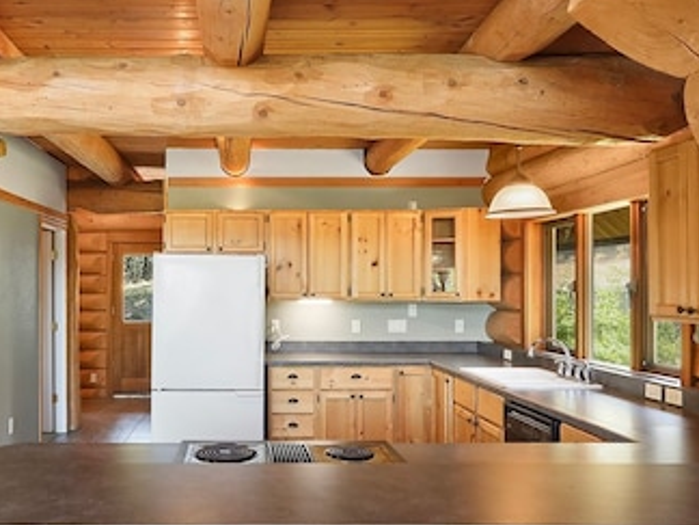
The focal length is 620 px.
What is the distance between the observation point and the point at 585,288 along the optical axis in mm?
4400

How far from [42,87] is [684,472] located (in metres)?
2.46

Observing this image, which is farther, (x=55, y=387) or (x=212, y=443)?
(x=55, y=387)

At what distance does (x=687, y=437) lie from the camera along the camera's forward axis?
251 centimetres

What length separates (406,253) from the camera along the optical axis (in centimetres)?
500

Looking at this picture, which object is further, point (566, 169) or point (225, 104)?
point (566, 169)

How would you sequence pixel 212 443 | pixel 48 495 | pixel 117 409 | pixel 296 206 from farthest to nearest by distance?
pixel 117 409, pixel 296 206, pixel 212 443, pixel 48 495

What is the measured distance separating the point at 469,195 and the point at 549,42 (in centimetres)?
289

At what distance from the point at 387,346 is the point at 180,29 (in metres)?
3.29

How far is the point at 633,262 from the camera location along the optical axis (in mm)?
3887

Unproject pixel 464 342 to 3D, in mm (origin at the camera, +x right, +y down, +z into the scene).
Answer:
(900, 666, 5311)

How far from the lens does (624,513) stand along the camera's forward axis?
1.26m

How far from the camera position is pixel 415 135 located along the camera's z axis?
273 cm

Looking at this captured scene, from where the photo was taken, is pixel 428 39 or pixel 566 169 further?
pixel 566 169

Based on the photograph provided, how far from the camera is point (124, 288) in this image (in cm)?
774

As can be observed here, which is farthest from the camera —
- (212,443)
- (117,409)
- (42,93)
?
(117,409)

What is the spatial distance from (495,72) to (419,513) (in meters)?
2.01

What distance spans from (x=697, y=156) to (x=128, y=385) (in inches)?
268

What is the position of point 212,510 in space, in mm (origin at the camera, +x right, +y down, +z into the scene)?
(-264, 475, 1134)

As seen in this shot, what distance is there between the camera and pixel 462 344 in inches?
209

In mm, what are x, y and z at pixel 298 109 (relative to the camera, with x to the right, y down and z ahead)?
(-221, -617, 2531)

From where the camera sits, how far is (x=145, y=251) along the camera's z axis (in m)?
7.81

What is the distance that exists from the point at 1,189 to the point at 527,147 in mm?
3761
